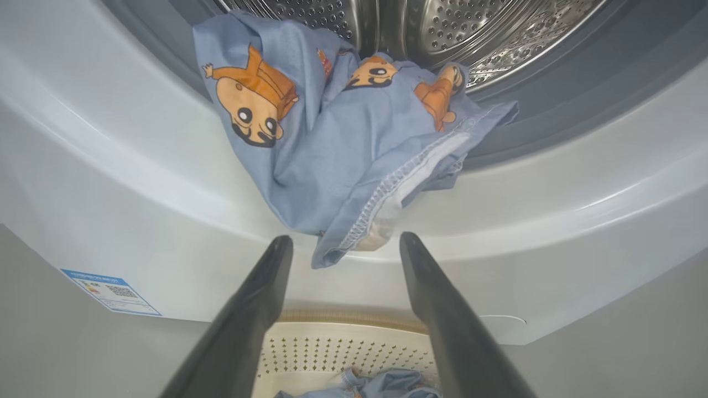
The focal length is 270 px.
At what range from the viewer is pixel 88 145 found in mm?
152

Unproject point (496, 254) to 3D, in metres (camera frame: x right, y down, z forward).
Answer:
(0.116, 0.049, 0.221)

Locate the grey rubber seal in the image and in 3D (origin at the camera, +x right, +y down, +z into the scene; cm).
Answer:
[581, 99], at (12.3, -5.1, 14.3)

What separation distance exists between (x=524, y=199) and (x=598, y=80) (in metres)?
0.085

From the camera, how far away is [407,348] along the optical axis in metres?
0.301

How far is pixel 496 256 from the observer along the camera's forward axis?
223mm

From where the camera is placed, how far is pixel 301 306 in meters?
0.284

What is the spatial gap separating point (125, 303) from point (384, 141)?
1.165ft

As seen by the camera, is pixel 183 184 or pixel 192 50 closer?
pixel 192 50

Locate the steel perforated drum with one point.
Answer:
[442, 28]

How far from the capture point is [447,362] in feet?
0.213

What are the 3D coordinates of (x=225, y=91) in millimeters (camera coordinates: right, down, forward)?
(-63, -51, 133)

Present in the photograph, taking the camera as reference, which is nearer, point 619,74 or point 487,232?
point 619,74

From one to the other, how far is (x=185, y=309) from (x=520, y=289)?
362 millimetres

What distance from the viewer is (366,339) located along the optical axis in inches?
11.76

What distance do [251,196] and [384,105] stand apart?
11.5cm

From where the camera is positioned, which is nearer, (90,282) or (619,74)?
(619,74)

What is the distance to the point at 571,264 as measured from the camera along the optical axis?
0.230 meters

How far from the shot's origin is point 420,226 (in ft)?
0.719
